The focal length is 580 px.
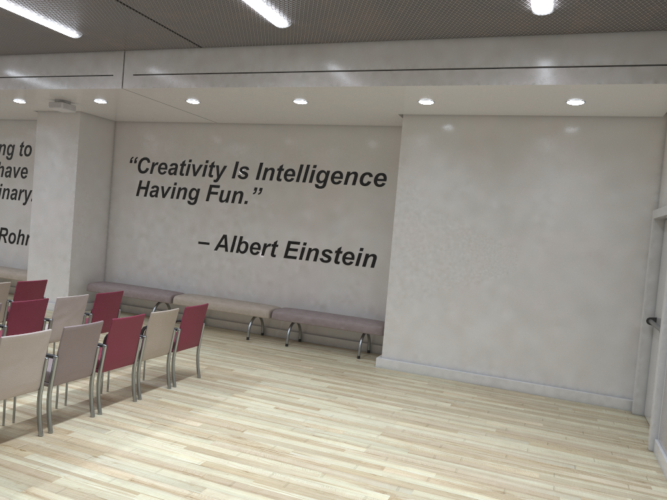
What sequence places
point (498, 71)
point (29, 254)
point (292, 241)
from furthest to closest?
point (29, 254) > point (292, 241) > point (498, 71)

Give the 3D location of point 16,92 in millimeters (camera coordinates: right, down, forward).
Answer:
(-4772, -2377, 8699)

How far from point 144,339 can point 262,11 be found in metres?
3.46

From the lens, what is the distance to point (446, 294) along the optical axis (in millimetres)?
7733

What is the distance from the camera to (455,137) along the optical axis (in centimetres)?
767

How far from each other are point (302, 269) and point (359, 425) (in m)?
4.14

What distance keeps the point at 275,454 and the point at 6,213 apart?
31.9ft

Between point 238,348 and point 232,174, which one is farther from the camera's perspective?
point 232,174

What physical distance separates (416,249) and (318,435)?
3380mm

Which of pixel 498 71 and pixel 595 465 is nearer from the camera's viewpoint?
pixel 595 465

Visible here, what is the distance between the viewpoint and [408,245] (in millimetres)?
7913

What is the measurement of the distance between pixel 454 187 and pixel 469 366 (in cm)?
238

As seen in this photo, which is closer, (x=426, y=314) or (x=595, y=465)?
(x=595, y=465)

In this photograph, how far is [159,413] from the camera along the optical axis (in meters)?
5.44

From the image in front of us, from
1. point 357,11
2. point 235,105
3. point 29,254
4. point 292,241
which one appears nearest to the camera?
point 357,11

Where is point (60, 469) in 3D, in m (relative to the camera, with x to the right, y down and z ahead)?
(-1.95, 1.56, 4.13)

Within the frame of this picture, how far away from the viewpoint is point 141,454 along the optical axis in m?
4.50

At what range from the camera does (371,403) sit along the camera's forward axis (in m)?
6.33

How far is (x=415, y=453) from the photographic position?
5.00 meters

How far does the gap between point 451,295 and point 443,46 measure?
320 cm

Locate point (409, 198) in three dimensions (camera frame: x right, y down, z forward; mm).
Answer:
(1039, -716, 7908)

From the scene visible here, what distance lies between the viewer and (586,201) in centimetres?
711

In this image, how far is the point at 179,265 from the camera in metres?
10.3
